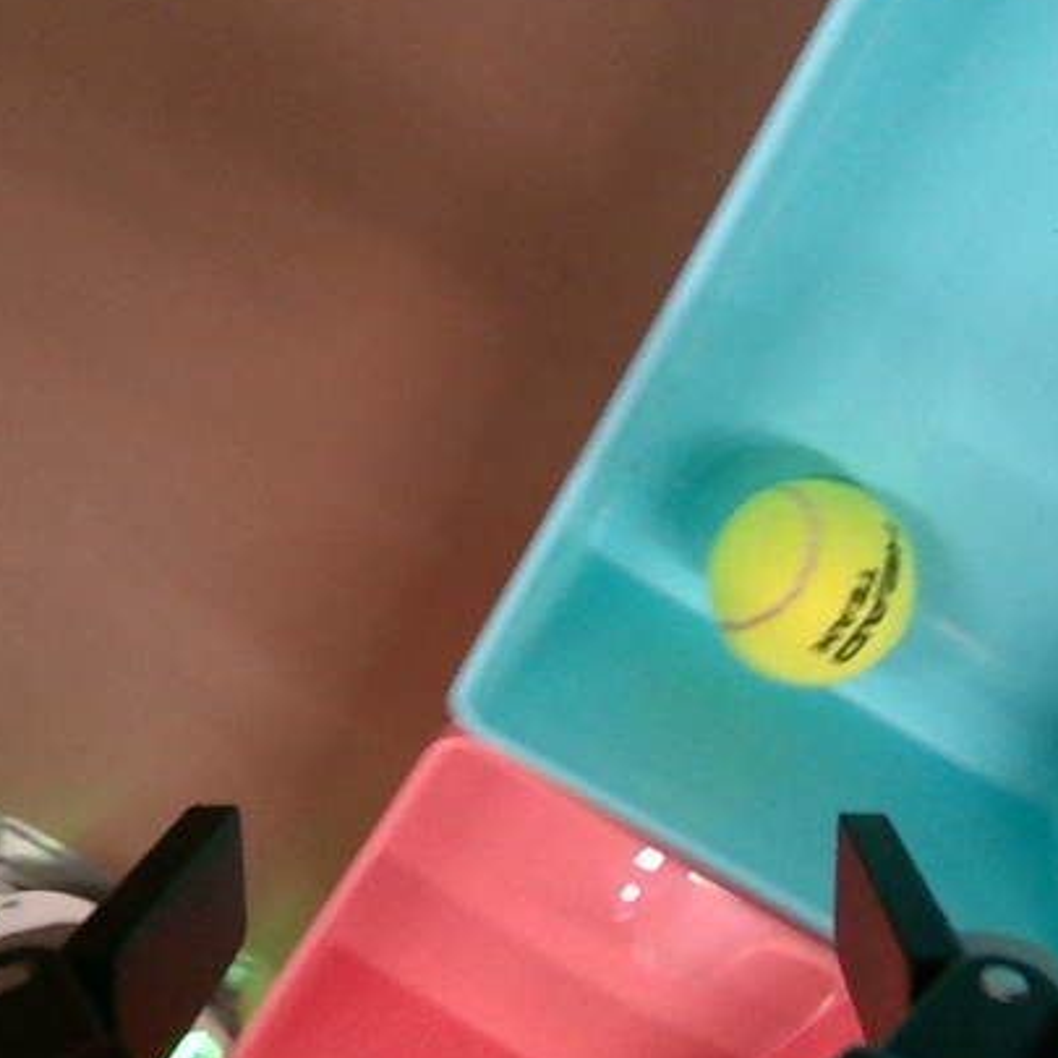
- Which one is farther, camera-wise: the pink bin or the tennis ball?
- the pink bin
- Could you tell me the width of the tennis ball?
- roughly 0.064m
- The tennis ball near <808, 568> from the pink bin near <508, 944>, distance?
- roughly 0.326m
